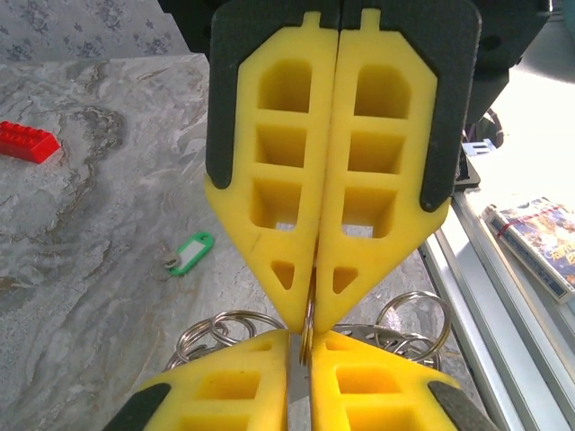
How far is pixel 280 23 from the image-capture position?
2.70 inches

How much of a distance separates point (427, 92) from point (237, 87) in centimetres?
3.7

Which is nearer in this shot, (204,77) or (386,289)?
(386,289)

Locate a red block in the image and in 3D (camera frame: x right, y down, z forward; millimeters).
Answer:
[27,141], at (-277, -78, 365)

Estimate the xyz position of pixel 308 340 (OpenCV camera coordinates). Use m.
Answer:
(0.004, 0.029, 0.081)

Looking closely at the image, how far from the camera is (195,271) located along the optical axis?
0.29 meters

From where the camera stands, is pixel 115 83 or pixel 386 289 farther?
pixel 115 83

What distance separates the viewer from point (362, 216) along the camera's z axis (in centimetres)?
8.2

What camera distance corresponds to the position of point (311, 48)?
69 mm

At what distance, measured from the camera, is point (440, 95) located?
67 mm

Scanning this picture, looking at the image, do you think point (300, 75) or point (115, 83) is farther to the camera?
point (115, 83)

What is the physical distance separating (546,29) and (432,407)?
786 millimetres

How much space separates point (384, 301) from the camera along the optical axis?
27.6cm

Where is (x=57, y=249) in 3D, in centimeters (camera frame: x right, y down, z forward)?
(-20.5, 2.9, 30.6)

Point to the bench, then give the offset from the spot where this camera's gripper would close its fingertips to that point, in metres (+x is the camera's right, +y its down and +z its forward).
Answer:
(90, 287), offset (-0.164, 0.023, 0.189)

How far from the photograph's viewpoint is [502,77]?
10.8 cm

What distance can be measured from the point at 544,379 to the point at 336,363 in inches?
9.88

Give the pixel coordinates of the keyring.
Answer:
(218, 330)

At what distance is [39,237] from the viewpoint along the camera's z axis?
314 mm

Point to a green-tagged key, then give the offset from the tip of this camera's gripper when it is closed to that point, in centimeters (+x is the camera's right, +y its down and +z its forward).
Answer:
(190,253), offset (-8.8, -0.3, 20.8)

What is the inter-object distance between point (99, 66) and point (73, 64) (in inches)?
1.64
